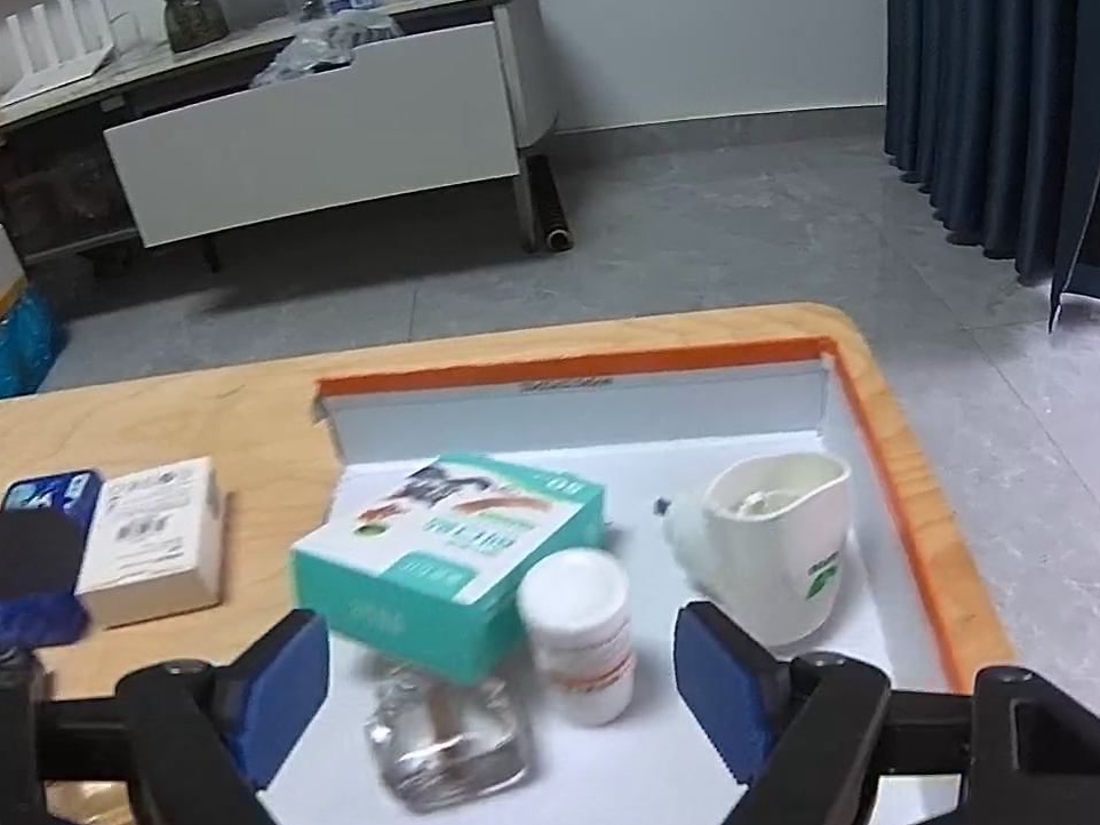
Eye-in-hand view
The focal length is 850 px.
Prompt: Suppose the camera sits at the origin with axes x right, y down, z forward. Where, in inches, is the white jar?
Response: (0.8, 2.0, 9.7)

